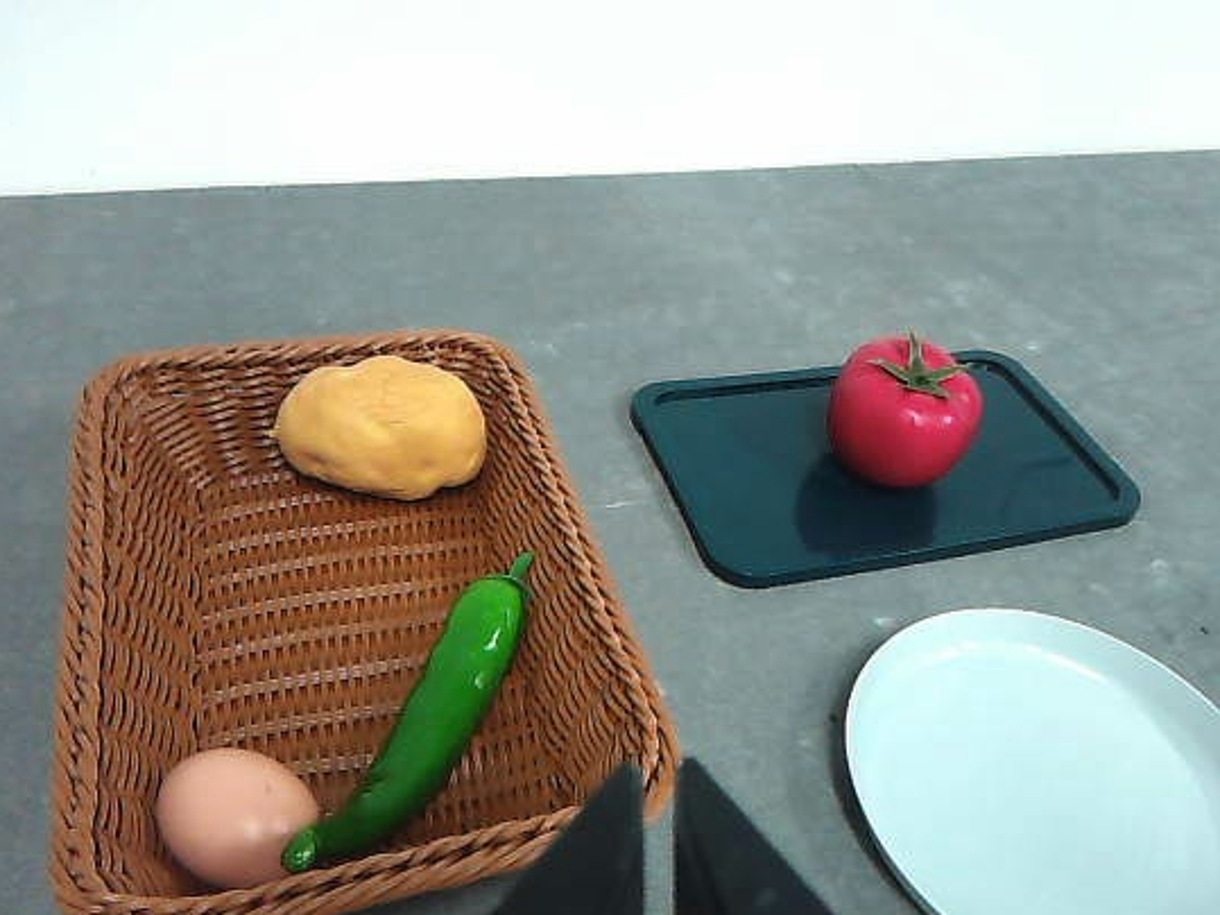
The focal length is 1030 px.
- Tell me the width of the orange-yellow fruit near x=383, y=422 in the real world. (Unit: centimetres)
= 6
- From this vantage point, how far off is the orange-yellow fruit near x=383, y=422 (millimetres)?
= 460
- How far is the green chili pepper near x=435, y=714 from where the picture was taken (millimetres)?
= 385
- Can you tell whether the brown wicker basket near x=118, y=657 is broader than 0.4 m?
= no
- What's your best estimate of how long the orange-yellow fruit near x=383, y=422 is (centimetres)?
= 9
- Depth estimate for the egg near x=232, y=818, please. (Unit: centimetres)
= 34
